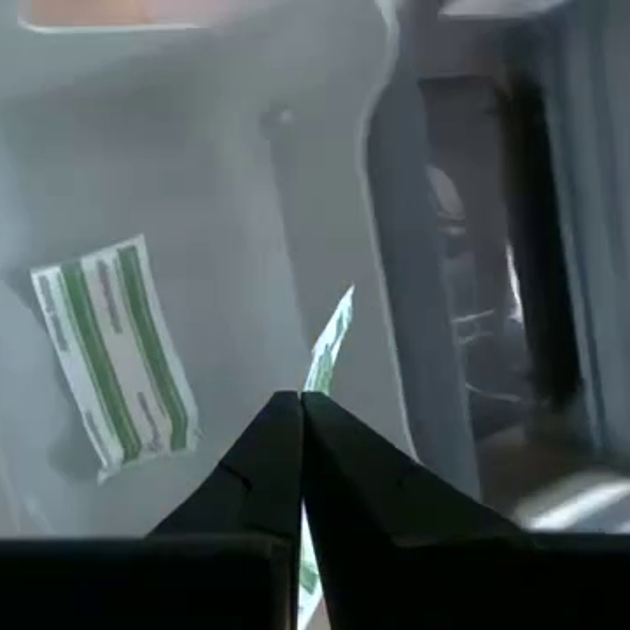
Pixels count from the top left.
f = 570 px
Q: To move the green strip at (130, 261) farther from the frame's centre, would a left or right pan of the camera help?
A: right
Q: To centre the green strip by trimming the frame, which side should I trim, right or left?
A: right
